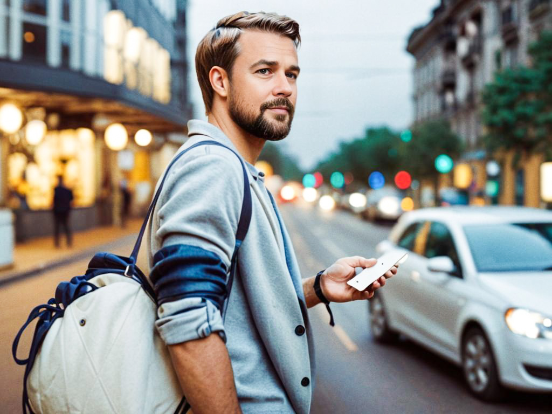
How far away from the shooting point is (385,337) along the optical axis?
307 inches

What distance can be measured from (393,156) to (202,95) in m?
65.1

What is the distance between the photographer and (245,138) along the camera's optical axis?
192 cm

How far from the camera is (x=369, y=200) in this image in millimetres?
38594

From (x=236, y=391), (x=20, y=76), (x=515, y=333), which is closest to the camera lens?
(x=236, y=391)

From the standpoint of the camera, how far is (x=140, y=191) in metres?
35.7

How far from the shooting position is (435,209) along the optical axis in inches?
297

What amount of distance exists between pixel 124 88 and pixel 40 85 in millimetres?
3704

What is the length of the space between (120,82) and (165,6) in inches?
510

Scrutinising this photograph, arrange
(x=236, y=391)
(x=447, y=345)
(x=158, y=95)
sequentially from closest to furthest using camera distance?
(x=236, y=391), (x=447, y=345), (x=158, y=95)

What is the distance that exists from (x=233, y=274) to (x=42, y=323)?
18.8 inches

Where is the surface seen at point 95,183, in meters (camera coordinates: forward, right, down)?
(27.70, -7.43, -0.99)

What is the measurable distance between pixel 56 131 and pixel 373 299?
19.2m

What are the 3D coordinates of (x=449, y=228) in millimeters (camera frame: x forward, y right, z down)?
(6688, 1728, 212)

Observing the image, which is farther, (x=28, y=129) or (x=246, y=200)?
(x=28, y=129)

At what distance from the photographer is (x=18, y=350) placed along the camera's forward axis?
725cm

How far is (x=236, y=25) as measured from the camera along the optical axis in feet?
6.09

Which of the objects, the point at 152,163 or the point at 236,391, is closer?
the point at 236,391

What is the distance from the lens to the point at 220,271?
1.52 m

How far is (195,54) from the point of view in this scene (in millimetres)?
1949

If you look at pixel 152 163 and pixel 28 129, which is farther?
pixel 152 163

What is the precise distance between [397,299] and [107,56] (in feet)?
65.1

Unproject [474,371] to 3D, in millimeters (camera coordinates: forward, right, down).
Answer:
(5672, 1670, 1389)
